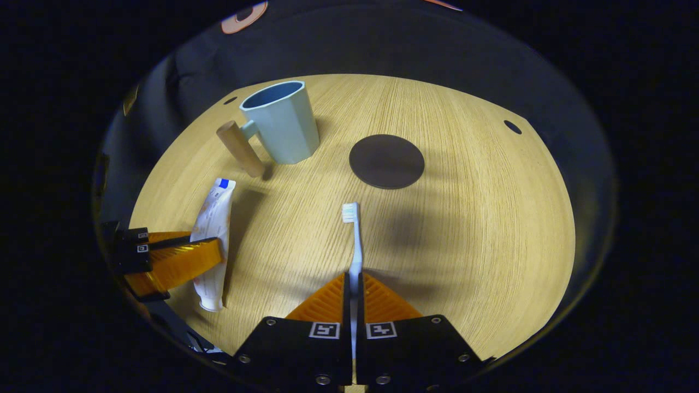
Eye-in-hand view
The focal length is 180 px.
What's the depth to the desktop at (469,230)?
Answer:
~0.145 m
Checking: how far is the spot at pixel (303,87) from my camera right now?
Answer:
~0.134 m
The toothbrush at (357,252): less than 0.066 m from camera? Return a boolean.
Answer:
false
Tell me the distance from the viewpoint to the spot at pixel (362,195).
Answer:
~0.171 m
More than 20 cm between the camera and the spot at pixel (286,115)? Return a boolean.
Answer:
false
